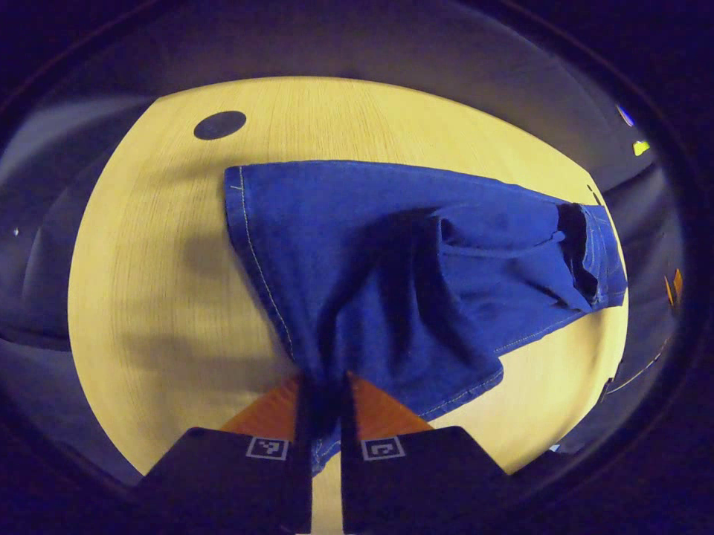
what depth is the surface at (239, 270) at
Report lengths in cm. 13.7 centimeters
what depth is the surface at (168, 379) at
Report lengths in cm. 10.5 centimeters
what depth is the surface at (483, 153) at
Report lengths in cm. 24.1 centimeters
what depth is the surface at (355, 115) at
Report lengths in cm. 20.2 centimeters
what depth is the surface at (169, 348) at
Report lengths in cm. 11.1 centimeters
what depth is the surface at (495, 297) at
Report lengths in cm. 16.4 centimeters
